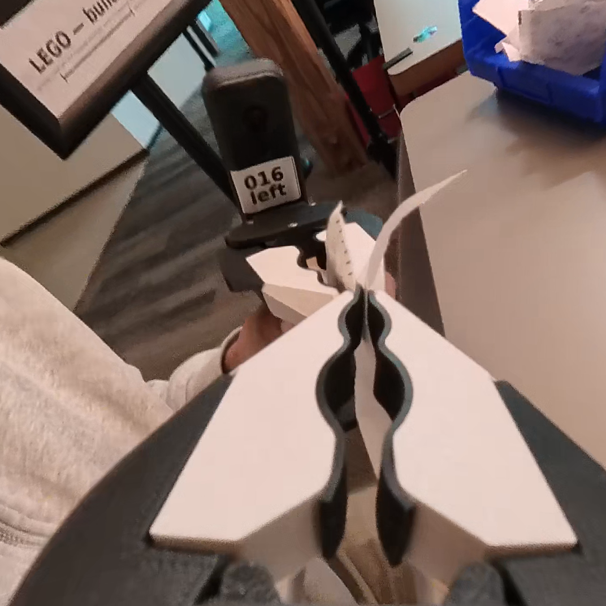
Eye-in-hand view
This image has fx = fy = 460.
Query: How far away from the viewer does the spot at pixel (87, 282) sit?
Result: 303.4 cm from the camera.
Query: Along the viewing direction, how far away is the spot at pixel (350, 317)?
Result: 11.9 cm.
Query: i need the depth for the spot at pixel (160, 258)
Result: Somewhere near 265.2 cm.
